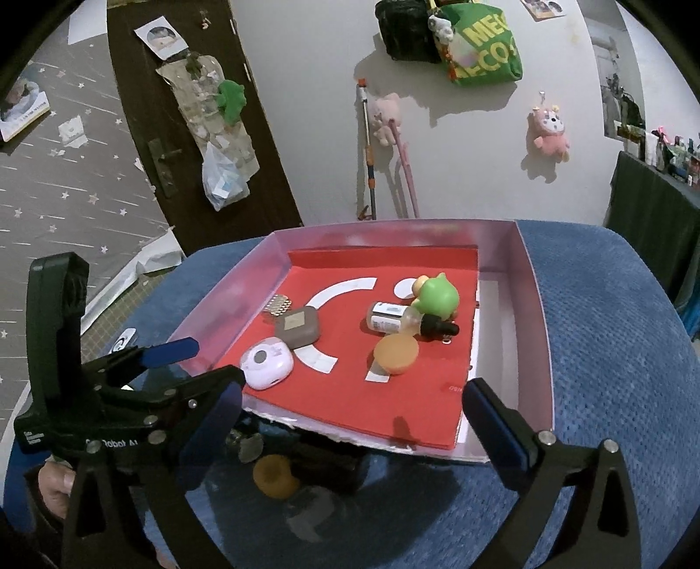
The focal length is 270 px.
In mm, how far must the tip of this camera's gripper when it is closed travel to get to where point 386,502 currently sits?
99

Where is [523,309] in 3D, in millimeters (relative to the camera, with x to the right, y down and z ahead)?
(146, 4, 193)

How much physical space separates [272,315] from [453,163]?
1.187m

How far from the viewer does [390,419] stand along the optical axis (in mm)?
187

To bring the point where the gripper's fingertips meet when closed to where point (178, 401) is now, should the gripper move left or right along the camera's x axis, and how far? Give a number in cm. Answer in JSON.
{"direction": "left", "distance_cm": 8.4}

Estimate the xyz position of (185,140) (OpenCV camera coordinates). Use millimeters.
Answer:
(-694, -687, 815)

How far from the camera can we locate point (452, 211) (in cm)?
126.2

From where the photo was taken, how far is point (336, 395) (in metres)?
0.218

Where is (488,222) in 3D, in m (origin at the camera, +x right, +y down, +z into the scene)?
(0.145, -0.086, 0.245)

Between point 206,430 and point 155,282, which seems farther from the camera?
point 155,282

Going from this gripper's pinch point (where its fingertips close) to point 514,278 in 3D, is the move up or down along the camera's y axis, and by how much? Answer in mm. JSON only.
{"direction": "up", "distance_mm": 62}

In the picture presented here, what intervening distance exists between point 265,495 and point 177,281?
1.744 ft

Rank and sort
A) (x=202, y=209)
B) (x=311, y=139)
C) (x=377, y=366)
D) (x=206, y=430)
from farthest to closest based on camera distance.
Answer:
1. (x=311, y=139)
2. (x=202, y=209)
3. (x=377, y=366)
4. (x=206, y=430)

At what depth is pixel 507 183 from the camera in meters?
1.031

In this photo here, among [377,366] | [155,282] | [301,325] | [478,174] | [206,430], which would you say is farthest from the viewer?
[478,174]

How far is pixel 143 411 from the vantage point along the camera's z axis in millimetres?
90

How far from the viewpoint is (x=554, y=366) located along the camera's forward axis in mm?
175

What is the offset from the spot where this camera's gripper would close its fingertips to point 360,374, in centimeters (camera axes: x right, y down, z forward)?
(0.8, 2.5, 10.1)

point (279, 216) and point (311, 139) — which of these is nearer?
point (311, 139)

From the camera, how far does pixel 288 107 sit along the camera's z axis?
1.136 metres

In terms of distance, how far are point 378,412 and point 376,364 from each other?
4.7 centimetres

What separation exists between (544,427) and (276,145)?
1.667 metres

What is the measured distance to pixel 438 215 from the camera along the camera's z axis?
131.0 centimetres

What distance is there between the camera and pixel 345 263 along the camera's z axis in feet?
1.149

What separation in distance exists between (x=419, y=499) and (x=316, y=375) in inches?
5.61

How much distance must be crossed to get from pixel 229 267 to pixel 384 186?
41.92 inches
